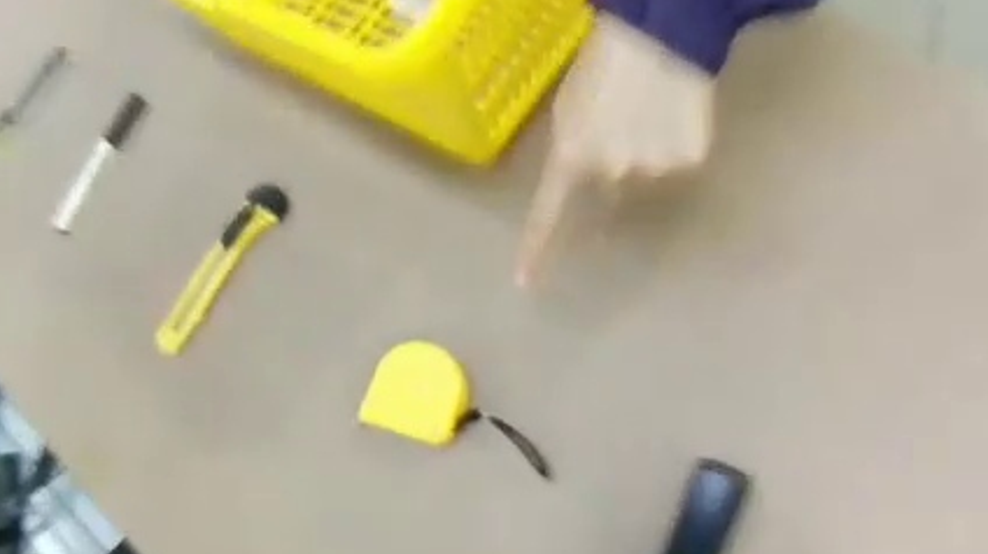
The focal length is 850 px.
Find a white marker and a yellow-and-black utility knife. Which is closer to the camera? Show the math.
White marker: pixel (115, 138), depth ≈ 69.3 cm
Yellow-and-black utility knife: pixel (264, 208), depth ≈ 60.2 cm
Compare the depths: 60.2 < 69.3
Answer: yellow-and-black utility knife
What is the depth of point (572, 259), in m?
0.516
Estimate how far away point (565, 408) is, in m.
0.493
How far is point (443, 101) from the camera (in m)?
0.445
